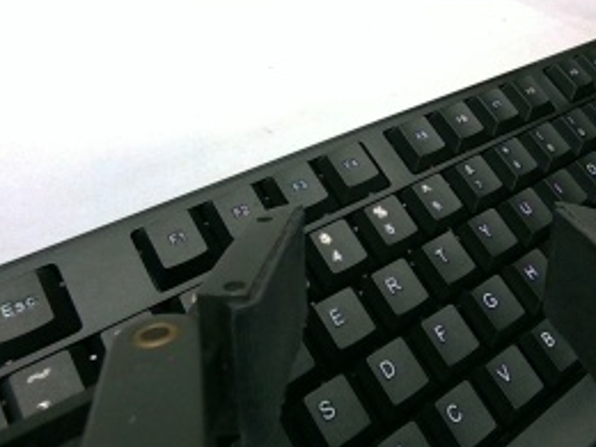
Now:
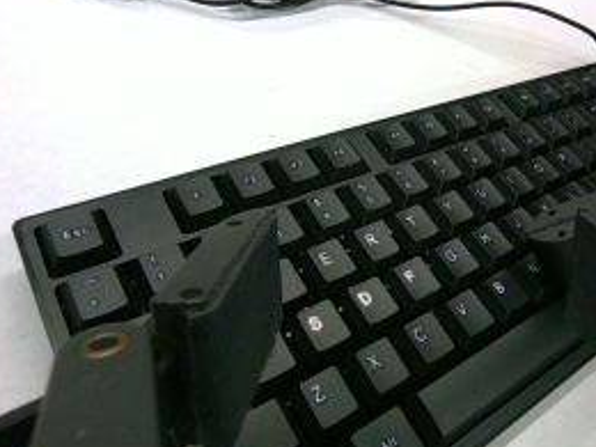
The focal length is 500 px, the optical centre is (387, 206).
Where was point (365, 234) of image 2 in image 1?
[386, 279]
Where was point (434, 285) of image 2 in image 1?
[471, 343]
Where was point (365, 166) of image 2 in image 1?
[384, 180]
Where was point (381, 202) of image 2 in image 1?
[405, 232]
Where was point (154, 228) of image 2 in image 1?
[121, 286]
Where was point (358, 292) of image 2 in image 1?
[379, 360]
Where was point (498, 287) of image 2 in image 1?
[547, 339]
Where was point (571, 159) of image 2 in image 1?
out of view
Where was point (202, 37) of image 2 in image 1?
out of view
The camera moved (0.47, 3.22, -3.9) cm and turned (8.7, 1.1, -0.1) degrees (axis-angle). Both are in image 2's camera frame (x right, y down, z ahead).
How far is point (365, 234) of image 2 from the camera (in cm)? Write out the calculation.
Match in image 1: (386, 279)
Lens distortion: small
Without the rotation = (386, 279) rotated by (-8.7, -1.1, 0.1) degrees = (376, 359)
Shift in y = 359 − 234 = 125 px
Pixels from centre = 359 − 206 = 153 px
Depth = (focal length × move down − pixels from centre × move ahead) / shift = (500 × 3.22 − 153 × (-3.9)) / 125 = (1610 − (-596.7)) / 125 = 2206.7 / 125 = 17.7 cm
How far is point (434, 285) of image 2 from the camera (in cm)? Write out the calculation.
Match in image 1: (471, 343)
Lens distortion: small
Without the rotation = (471, 343) rotated by (-8.7, -1.1, 0.1) degrees = (465, 428)
Shift in y = 428 − 285 = 143 px
Pixels from centre = 428 − 206 = 222 px
Depth = (focal length × move down − pixels from centre × move ahead) / shift = (500 × 3.22 − 222 × (-3.9)) / 143 = (1610 − (-865.8)) / 143 = 2475.8 / 143 = 17.3 cm
